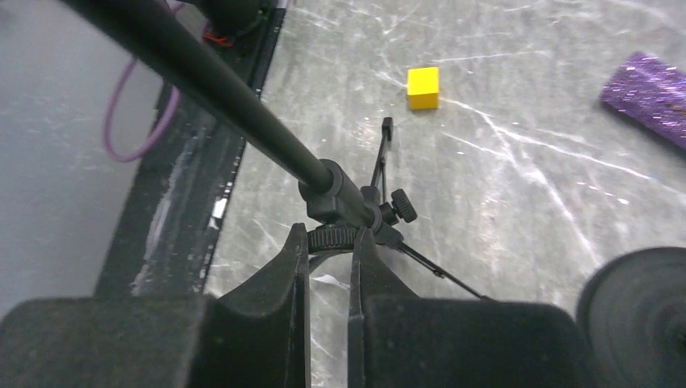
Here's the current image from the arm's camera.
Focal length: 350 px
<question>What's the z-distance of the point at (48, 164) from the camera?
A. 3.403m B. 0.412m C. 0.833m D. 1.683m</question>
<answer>B</answer>
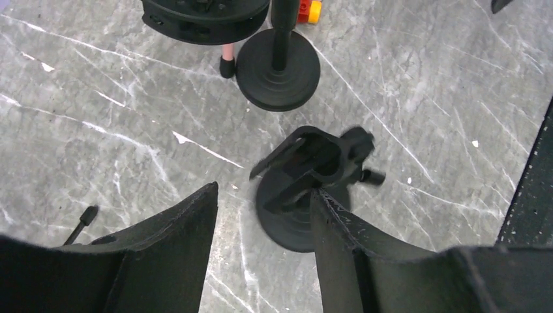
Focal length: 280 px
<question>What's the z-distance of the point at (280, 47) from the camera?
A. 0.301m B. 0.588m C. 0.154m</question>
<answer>A</answer>
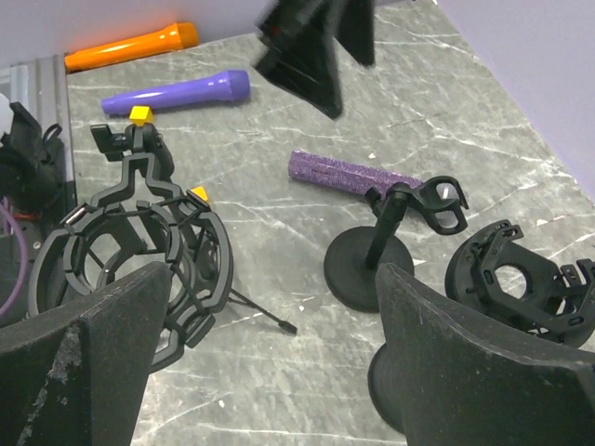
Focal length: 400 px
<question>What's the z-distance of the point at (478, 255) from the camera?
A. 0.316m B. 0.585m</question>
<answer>A</answer>
